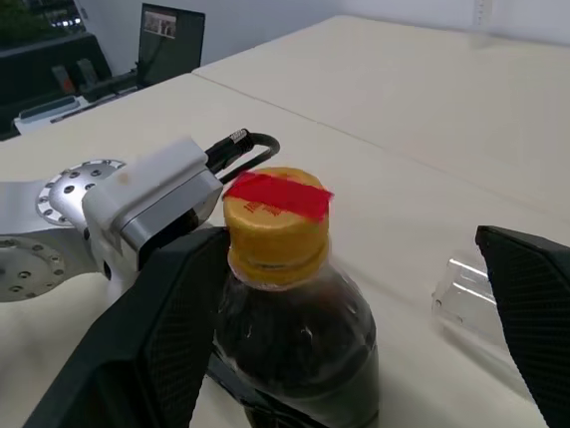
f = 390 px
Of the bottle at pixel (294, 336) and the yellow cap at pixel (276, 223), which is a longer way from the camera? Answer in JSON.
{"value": "bottle"}
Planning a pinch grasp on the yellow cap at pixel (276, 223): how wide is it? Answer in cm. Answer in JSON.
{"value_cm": 2.5}
